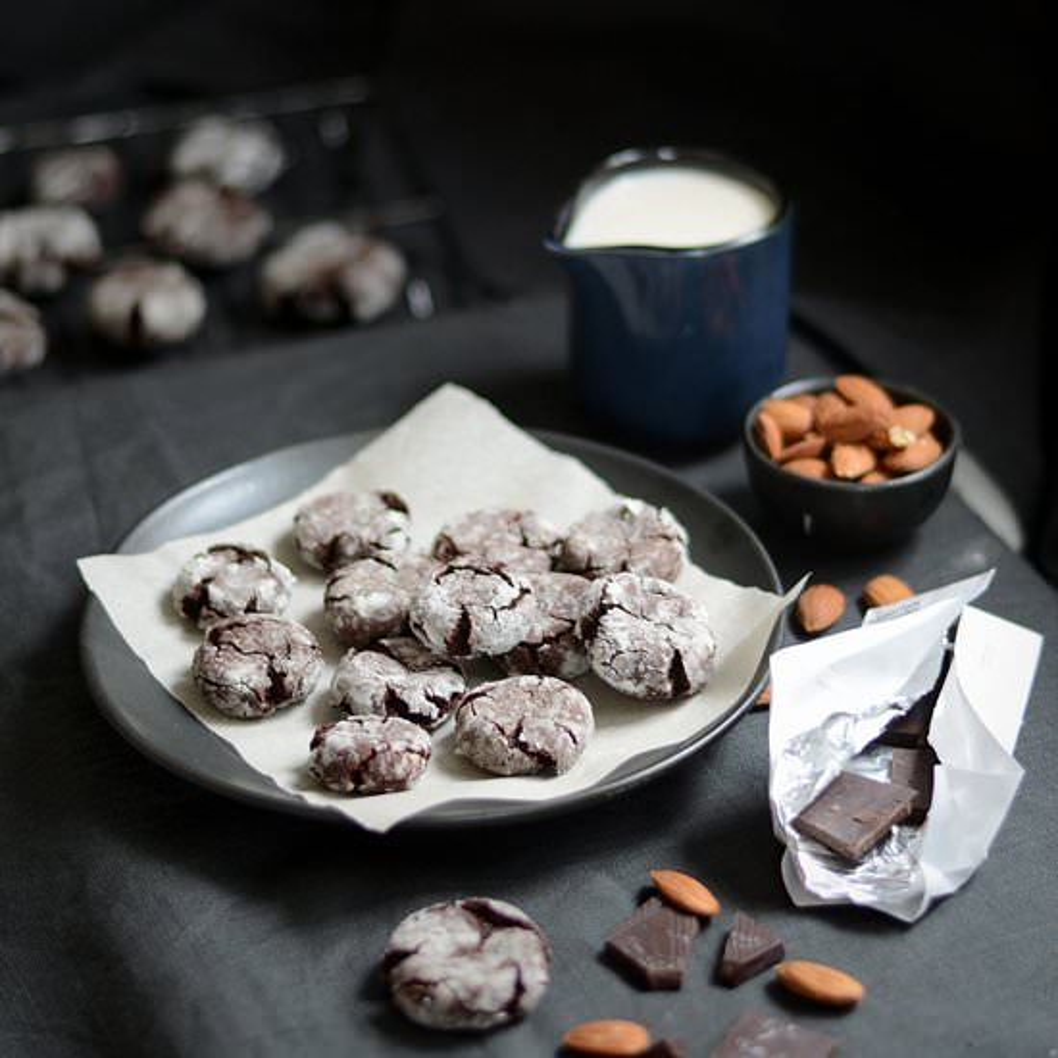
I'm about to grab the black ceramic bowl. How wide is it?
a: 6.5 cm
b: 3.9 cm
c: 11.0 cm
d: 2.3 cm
a
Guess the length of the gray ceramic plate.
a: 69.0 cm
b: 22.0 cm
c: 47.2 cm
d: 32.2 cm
b
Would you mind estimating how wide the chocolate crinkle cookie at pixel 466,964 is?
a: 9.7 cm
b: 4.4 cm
b
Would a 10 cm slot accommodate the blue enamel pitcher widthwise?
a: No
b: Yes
b
